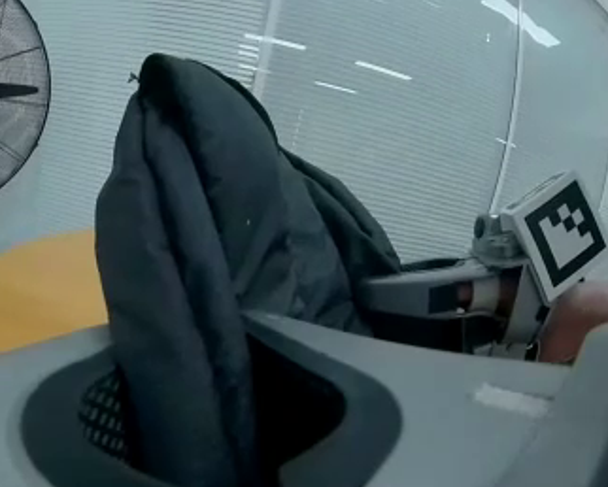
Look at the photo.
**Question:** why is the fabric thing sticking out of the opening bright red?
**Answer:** It isn't red, the fabric is a very dark grey or black.

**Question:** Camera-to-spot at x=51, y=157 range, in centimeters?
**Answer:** In camera coordinates, the spot at x=51, y=157 has a depth of 72.1 cm.

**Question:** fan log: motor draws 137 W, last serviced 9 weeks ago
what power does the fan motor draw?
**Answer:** 137 W

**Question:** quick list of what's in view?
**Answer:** Dark fabric item, grey surface with an opening, fan, blinds, black-and-white square marker, gripper-like device, something yellow-orange.

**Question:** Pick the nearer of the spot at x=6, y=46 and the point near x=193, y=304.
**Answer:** Of the spot at x=6, y=46 and the point near x=193, y=304, the shallower in depth is the point near x=193, y=304.

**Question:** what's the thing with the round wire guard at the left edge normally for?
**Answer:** It's a fan, used to move air around and cool people or a room.

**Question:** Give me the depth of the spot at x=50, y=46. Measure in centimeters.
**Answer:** The z-distance from the camera to the spot at x=50, y=46 is 56.3 cm.

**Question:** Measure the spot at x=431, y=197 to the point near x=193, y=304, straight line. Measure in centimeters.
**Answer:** The distance of the spot at x=431, y=197 from the point near x=193, y=304 is about 120.9 cm.

